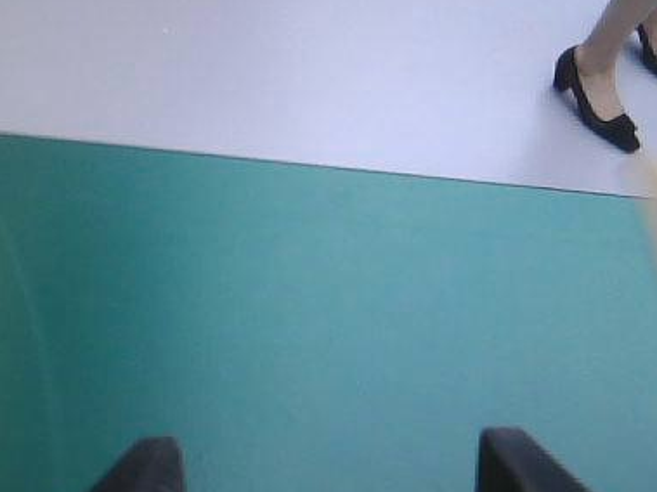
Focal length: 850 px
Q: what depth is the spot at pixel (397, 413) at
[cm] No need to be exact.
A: approximately 51 cm
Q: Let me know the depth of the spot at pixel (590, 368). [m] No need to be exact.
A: approximately 0.56 m
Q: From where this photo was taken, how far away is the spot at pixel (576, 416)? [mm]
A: approximately 536 mm
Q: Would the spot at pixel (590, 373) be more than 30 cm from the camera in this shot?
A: yep
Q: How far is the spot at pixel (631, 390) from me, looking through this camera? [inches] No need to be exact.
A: approximately 22 in
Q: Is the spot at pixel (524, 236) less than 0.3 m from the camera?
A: nope
